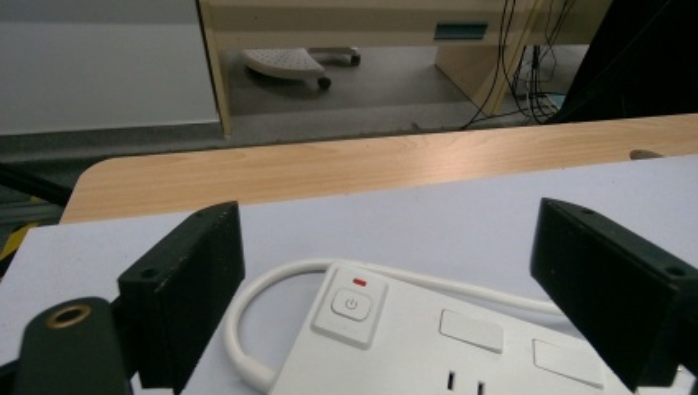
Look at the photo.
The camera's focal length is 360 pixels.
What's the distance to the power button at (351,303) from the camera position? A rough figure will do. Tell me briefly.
From the viewpoint of this photo, the power button at (351,303) is 7 inches away.
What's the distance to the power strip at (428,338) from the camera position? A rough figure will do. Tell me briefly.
From the viewpoint of this photo, the power strip at (428,338) is 7 inches away.
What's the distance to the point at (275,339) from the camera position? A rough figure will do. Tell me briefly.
From the viewpoint of this photo, the point at (275,339) is 7 inches away.
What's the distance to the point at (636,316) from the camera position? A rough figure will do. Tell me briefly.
From the viewpoint of this photo, the point at (636,316) is 3 inches away.
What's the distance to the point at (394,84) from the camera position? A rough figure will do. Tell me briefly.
From the viewpoint of this photo, the point at (394,84) is 72 inches away.
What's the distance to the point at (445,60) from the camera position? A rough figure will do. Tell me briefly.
From the viewpoint of this photo, the point at (445,60) is 77 inches away.
